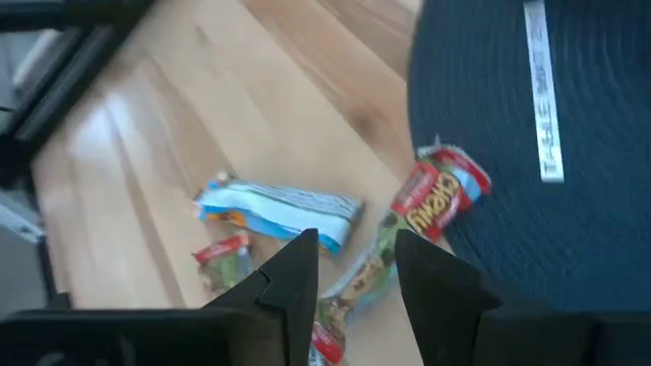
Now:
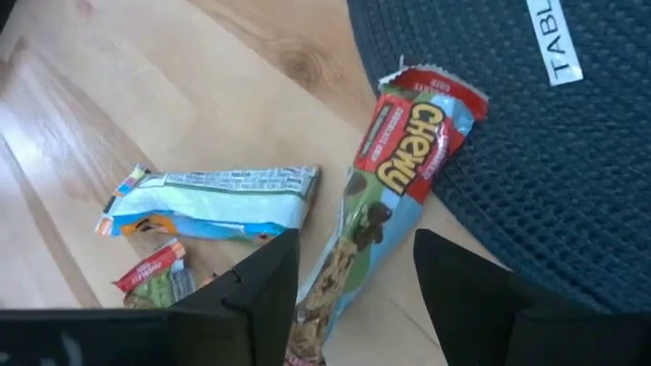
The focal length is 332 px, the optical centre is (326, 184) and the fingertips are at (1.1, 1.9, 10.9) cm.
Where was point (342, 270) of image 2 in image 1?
[370, 277]
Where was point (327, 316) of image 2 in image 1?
[352, 307]
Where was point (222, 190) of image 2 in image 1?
[289, 204]
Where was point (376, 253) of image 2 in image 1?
[394, 271]
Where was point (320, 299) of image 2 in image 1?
[353, 294]
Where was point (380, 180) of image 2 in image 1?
[407, 221]
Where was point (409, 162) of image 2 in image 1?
[429, 213]
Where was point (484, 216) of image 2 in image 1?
[478, 260]
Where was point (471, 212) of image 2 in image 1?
[468, 255]
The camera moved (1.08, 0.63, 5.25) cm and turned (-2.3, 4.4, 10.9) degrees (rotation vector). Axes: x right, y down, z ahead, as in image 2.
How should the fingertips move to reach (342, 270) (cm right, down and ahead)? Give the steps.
In image 1: (370, 277)
Lens distortion: small
Corrected for the turn = (370, 277) rotated by (2.3, -4.4, -10.9) degrees = (359, 255)
Shift in x = 359 - 342 = 17 px
Pixels from centre = 359 - 326 = 33 px
Depth = (focal length * move right - pixels from centre * move ahead) / shift = (332 * 1.08 - 33 * 5.25) / 17 = (358.56 - 173.25) / 17 = 185.31 / 17 = 10.9 cm
Right of the camera = (x - centre x) * depth / focal length = (342 - 326) * 10.9 / 332 = 0.5 cm
Down from the camera = (y - centre y) * depth / focal length = (270 - 184) * 10.9 / 332 = 2.8 cm
From the fingertips = (right, down, depth) - fingertips = (0.5, 2.8, 10.9) - (1.1, 1.9, 10.9) = (-0.6, 0.9, 0.0) cm
Would closing now pinch that exact spot? yes
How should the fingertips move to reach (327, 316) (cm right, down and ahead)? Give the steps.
In image 1: (352, 307)
Lens distortion: small
Corrected for the turn = (352, 307) rotated by (2.3, -4.4, -10.9) degrees = (348, 287)
Shift in y = 287 - 316 = -29 px
Pixels from centre = 287 - 184 = 103 px
Depth = (focal length * move down - pixels from centre * move ahead) / shift = (332 * 0.63 - 103 * 5.25) / (-29) = (209.16 - 540.75) / (-29) = -331.59 / (-29) = 11.4 cm
Right of the camera = (x - centre x) * depth / focal length = (327 - 326) * 11.4 / 332 = 0.0 cm
Down from the camera = (y - centre y) * depth / focal length = (316 - 184) * 11.4 / 332 = 4.5 cm
From the fingertips = (right, down, depth) - fingertips = (0.0, 4.5, 11.4) - (1.1, 1.9, 10.9) = (-1.1, 2.6, 0.5) cm
Would closing now pinch that exact spot? no
